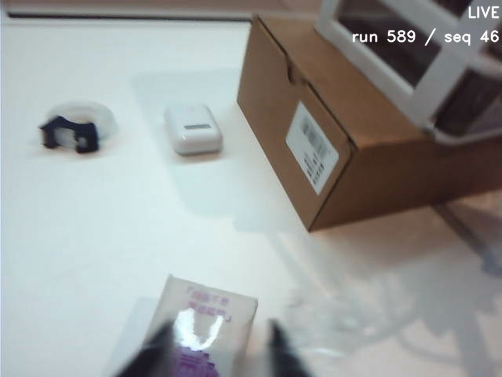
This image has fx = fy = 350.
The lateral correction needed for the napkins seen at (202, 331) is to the left.
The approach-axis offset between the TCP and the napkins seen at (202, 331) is two inches.
